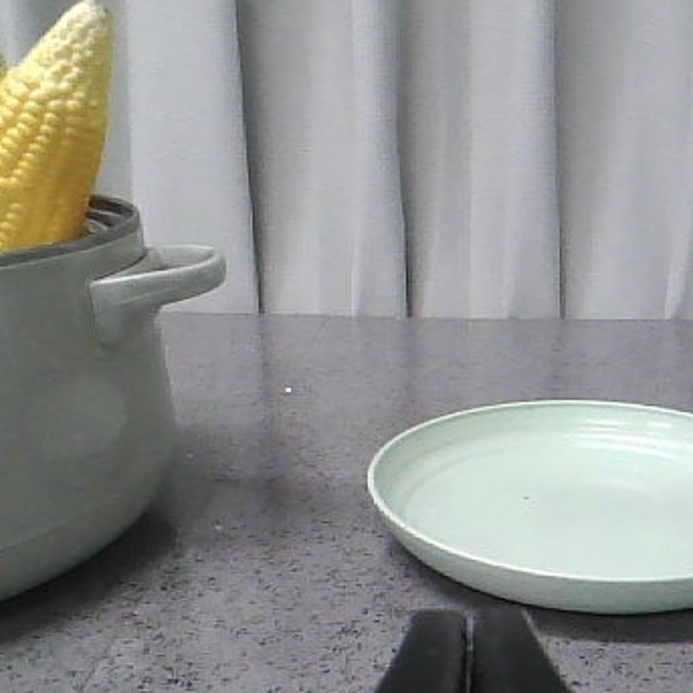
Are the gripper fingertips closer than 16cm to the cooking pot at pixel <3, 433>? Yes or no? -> no
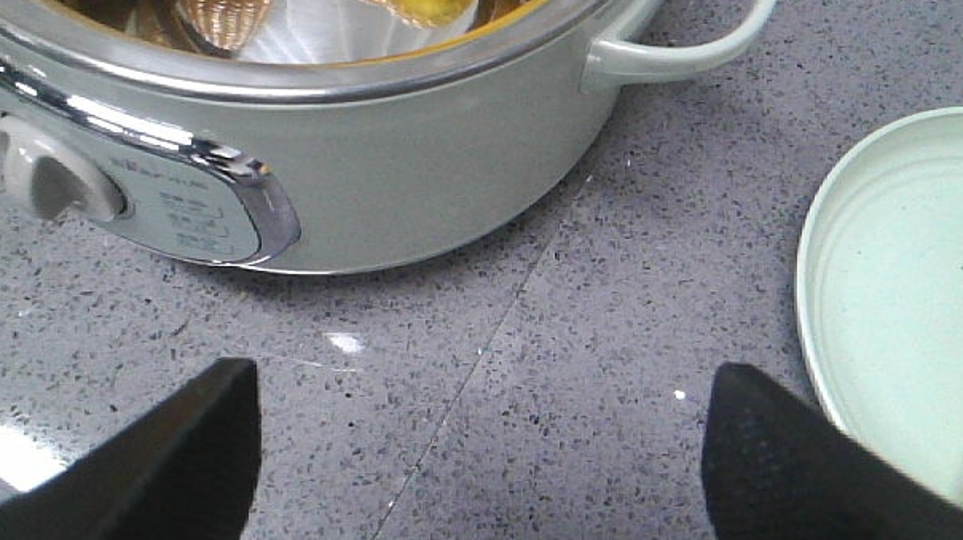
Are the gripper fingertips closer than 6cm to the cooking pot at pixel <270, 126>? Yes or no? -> no
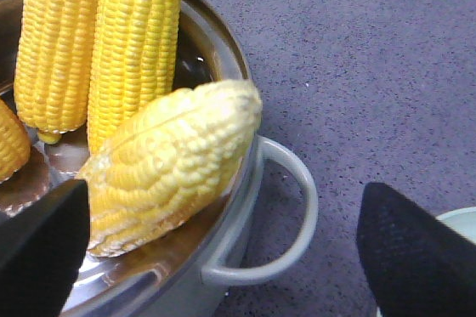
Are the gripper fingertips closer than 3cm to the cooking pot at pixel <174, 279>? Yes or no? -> no
